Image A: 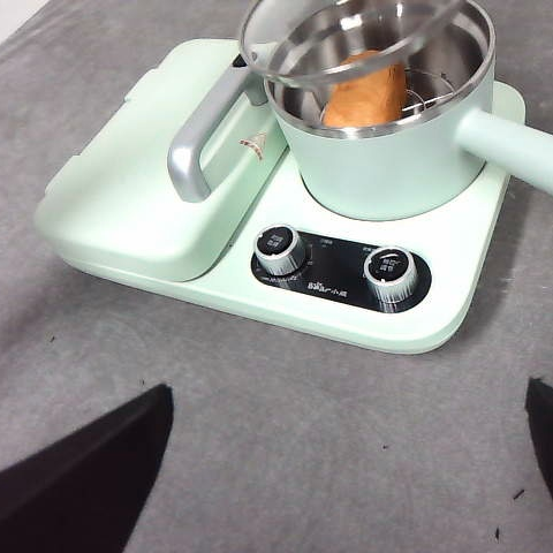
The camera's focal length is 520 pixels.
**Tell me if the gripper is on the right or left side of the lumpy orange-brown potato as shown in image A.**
left

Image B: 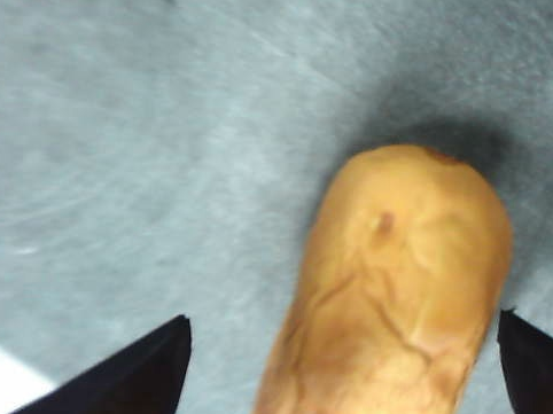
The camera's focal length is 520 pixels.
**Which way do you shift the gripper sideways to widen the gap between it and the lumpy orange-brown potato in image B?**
left

